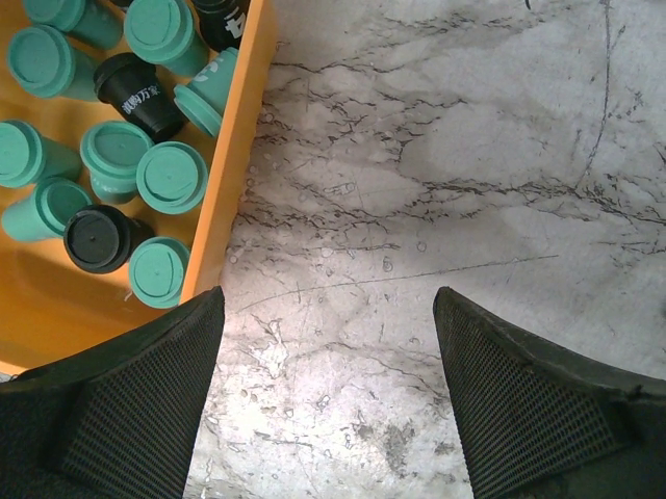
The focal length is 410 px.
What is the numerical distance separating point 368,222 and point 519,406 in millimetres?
167

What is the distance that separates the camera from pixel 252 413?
24.9 cm

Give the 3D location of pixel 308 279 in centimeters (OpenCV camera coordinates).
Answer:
(-1.6, 1.6, 24.3)

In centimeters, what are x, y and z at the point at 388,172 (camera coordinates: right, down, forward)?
(3.1, -4.6, 23.7)

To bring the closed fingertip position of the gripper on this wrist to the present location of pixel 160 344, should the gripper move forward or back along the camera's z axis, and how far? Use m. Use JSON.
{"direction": "back", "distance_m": 0.053}

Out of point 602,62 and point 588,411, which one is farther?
point 602,62

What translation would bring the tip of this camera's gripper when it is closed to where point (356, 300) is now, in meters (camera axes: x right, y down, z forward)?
(0.018, 0.011, 0.092)

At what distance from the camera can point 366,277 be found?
240mm

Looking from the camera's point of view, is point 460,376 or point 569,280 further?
point 569,280

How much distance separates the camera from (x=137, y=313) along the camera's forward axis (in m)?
0.251

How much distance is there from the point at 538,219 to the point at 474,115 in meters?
0.069

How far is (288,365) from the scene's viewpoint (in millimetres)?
246

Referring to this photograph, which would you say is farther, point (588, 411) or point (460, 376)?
point (460, 376)

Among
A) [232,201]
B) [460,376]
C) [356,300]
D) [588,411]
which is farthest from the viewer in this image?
[356,300]

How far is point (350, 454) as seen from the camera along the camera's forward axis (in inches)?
9.56

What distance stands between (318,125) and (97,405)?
20.1 centimetres

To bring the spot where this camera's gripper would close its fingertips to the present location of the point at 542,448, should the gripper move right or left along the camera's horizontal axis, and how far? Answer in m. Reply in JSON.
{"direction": "right", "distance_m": 0.042}

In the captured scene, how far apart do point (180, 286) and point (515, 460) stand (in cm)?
16.8

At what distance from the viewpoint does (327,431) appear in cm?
24.4

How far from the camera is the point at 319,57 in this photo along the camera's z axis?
24.0 cm

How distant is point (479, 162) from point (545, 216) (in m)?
0.048

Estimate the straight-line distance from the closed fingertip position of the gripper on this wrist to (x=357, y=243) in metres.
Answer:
0.096

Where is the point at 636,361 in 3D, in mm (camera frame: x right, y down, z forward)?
(167, 61, 224)

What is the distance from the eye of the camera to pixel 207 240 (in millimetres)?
182

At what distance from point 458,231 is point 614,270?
0.088 m

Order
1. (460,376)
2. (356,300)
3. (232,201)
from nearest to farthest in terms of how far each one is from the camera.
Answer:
(460,376) → (232,201) → (356,300)

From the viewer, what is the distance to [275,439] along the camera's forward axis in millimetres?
248
